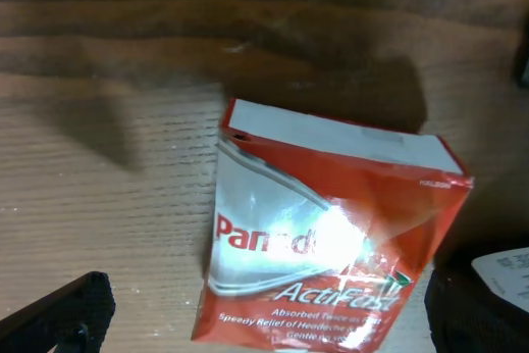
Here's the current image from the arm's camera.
In this image, the pack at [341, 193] sits on the gripper's right.
The z-distance from the camera to the pack is 3 inches.
